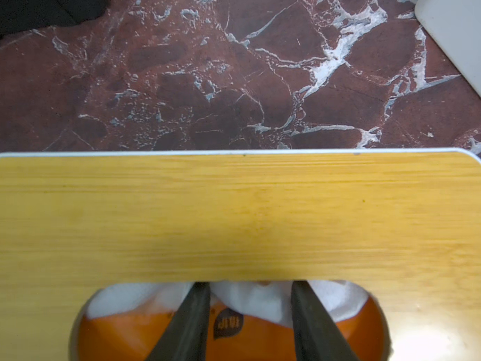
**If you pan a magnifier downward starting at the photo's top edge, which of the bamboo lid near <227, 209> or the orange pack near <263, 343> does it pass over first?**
the bamboo lid

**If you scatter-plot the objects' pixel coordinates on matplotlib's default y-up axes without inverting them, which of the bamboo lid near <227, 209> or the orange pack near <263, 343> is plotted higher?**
the orange pack

